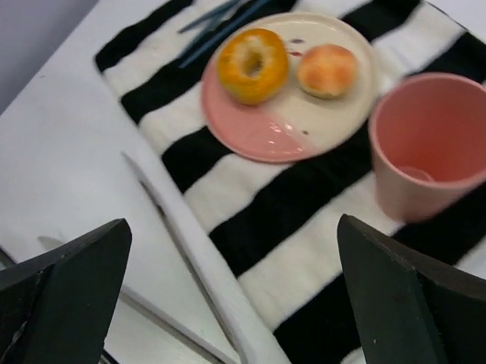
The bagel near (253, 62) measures 8.5 centimetres across.
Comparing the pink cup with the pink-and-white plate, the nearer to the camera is the pink cup.
